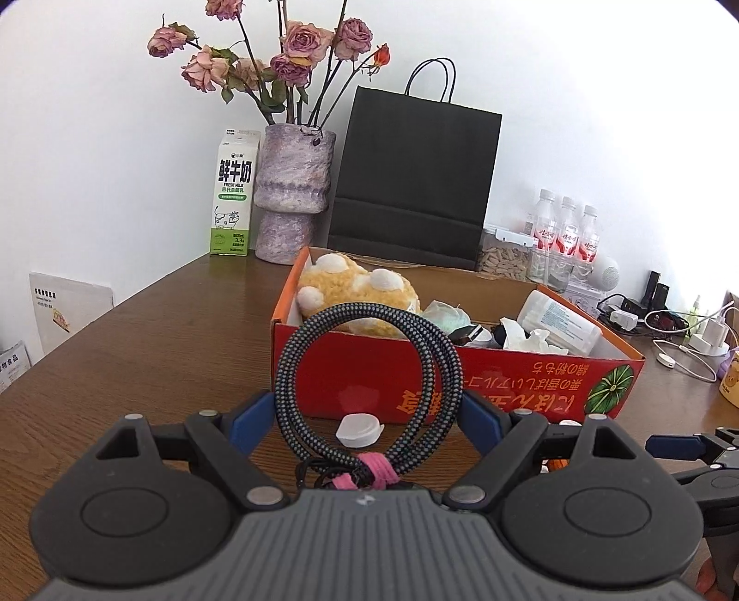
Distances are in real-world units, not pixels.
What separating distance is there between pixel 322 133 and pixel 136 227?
50.1 centimetres

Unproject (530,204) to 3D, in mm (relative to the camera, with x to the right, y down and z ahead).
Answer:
(342, -219, 639)

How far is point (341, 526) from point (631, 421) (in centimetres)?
36.6

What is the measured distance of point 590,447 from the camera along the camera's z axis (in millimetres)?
69

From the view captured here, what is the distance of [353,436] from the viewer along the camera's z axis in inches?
8.17

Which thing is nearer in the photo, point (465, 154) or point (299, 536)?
point (299, 536)

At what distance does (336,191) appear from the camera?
21.19 inches

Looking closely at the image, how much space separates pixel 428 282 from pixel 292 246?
0.26 meters

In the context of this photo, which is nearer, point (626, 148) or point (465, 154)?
point (465, 154)

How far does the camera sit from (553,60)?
0.52 m

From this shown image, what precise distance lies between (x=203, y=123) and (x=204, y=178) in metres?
0.12

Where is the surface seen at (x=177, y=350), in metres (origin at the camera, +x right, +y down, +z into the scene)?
(-0.172, 0.037, 0.278)

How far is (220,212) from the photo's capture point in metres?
0.56

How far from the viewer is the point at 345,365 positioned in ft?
0.70

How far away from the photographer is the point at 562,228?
0.61m

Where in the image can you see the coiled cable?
(370, 365)

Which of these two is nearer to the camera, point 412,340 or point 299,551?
point 299,551

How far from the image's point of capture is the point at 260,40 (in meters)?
0.52
